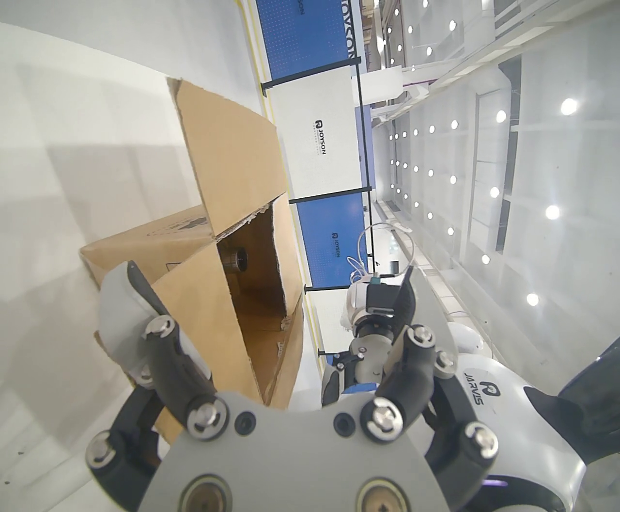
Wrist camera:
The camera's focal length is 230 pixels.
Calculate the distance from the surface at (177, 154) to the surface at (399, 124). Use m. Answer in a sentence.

The surface at (399, 124) lies at a distance from the surface at (177, 154) of about 8.090 meters.

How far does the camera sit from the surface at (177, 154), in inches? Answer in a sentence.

The surface at (177, 154) sits 15.2 inches from the camera.

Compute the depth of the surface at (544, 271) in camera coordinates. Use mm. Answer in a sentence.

The surface at (544, 271) appears at a camera distance of 3833 millimeters.

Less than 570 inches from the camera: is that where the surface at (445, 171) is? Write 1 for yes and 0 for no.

1

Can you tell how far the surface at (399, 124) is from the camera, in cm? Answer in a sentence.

Seen from the camera, the surface at (399, 124) lies at a depth of 671.9 centimeters.

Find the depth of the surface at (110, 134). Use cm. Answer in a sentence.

The range from the camera to the surface at (110, 134) is 27.1 centimeters.

